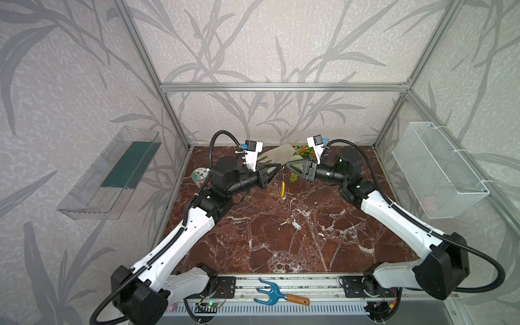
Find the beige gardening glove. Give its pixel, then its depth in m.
(281, 154), 1.195 m
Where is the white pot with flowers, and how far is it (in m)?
(302, 152), 0.996 m
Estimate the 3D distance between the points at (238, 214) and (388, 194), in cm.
76.9
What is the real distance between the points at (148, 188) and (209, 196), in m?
0.56
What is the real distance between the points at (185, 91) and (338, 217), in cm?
97.5
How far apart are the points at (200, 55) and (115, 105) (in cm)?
39.4
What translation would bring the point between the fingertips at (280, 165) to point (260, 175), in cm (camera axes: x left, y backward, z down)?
6.0, 8.7, 2.8
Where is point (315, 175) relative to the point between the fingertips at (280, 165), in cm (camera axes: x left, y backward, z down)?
-11.2, 2.8, 2.9
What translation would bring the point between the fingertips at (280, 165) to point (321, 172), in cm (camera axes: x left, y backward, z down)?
-12.9, 3.6, 2.1
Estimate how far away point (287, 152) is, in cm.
121.0
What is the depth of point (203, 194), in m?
0.54
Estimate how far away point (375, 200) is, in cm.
53.1
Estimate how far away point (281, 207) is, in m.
0.97
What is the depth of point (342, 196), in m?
0.60
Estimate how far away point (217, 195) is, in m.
0.54
